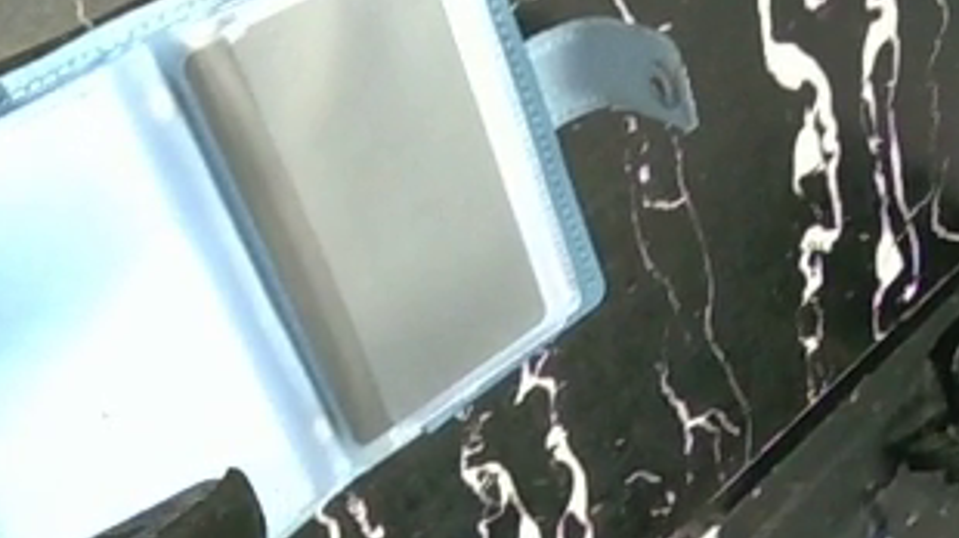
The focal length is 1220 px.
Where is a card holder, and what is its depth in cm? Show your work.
Pixel: (255, 230)
Edges: (89, 36), (315, 507)
Size in the image = sqrt((315 - 89)^2 + (507 - 36)^2) = 522 px
Physical size ≈ 9.6 cm
Distance = focal length * physical size / size in the image = 1220 * 9.6 / 522 = 22.4 cm
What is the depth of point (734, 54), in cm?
32.1
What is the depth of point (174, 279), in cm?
21.1
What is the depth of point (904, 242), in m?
0.403
